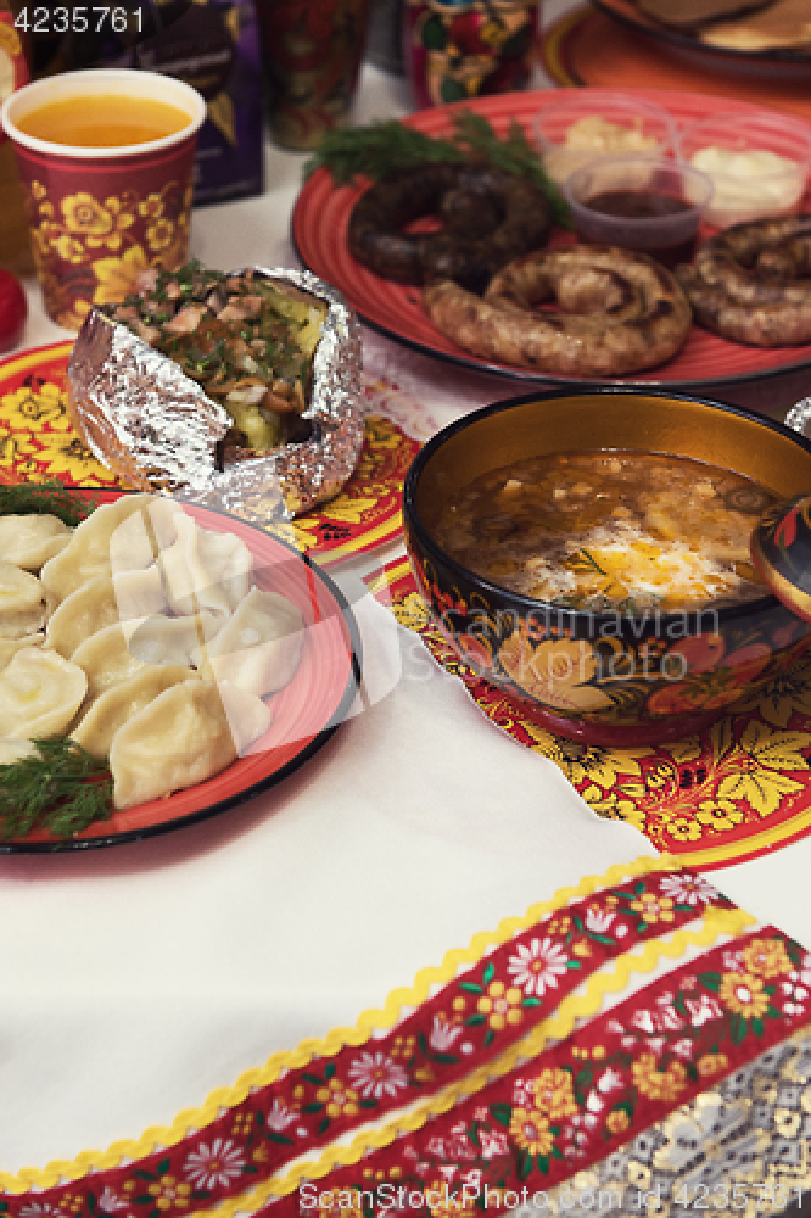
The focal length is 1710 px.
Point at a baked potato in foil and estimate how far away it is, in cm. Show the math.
Pixel: (225, 388)
Opposite edges: (69, 366), (361, 408)
Size in the image = √((361 - 69)² + (408 - 366)²) = 295 px
Physical size ≈ 12.5 cm
Distance from the camera = focal length × physical size / size in the image = 1710 × 12.5 / 295 = 72.5 cm
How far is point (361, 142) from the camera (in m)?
0.967
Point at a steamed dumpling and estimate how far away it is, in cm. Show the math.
Pixel: (181, 741)
Opposite edges: (113, 778), (259, 700)
Size in the image = √((259 - 113)² + (778 - 700)²) = 166 px
Physical size ≈ 5.8 cm
Distance from the camera = focal length × physical size / size in the image = 1710 × 5.8 / 166 = 59.7 cm
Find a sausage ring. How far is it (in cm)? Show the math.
Pixel: (566, 337)
Opposite edges: (427, 313), (690, 313)
Size in the image = 690 - 427 = 263 px
Physical size ≈ 12.4 cm
Distance from the camera = focal length × physical size / size in the image = 1710 × 12.4 / 263 = 80.6 cm
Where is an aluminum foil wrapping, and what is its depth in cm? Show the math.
Pixel: (193, 425)
Opposite edges: (71, 408), (361, 425)
Size in the image = √((361 - 71)² + (425 - 408)²) = 290 px
Physical size ≈ 12.2 cm
Distance from the camera = focal length × physical size / size in the image = 1710 × 12.2 / 290 = 71.9 cm
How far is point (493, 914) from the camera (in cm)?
57.5
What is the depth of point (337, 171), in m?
0.958
